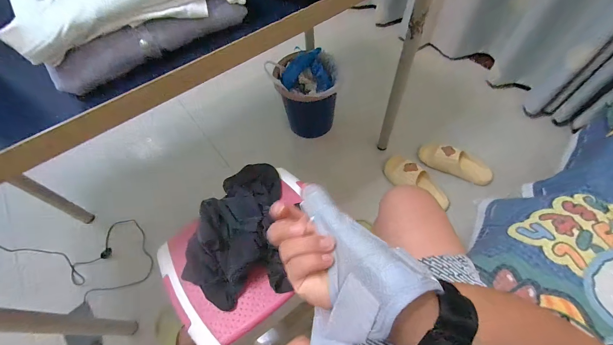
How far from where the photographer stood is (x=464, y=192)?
107.9 cm

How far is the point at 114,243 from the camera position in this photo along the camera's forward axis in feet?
3.290

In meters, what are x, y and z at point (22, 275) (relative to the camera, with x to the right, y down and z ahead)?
(-1.019, 0.371, 0.975)

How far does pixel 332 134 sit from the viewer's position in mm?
1397

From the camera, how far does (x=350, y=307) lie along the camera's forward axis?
9.34 inches

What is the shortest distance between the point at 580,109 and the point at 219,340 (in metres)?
1.408

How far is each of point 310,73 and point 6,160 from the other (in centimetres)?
95.7

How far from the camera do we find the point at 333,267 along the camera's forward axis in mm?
248

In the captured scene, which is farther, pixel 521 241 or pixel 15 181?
pixel 15 181

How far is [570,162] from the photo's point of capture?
750mm

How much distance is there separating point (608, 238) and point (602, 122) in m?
0.468

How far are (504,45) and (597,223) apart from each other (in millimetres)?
1027

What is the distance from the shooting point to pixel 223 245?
1.439ft

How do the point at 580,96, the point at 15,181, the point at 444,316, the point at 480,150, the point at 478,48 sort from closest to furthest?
the point at 444,316
the point at 15,181
the point at 580,96
the point at 478,48
the point at 480,150

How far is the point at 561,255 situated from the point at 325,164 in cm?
103.3

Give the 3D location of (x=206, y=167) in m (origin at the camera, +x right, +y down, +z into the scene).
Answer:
(-0.468, -0.026, 1.272)

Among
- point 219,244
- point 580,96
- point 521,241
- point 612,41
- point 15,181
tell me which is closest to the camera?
point 219,244

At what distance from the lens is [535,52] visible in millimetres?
1116

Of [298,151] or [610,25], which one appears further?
[298,151]

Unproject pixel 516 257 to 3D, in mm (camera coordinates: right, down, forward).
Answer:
(384, 156, 496)

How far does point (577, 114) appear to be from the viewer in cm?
103.8

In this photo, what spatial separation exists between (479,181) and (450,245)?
2.382 feet
